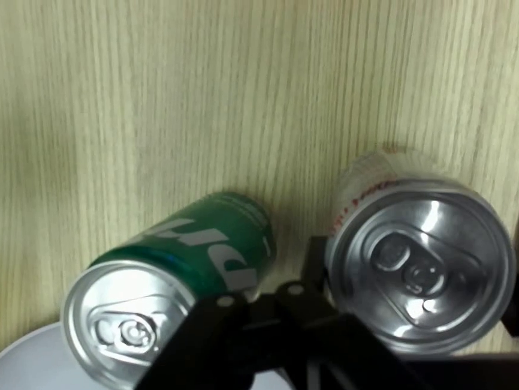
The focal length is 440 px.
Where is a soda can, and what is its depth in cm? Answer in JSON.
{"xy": [201, 257], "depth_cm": 16.0}
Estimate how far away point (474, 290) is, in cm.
13.0
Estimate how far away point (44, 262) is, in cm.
27.0
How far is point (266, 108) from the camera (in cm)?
23.4
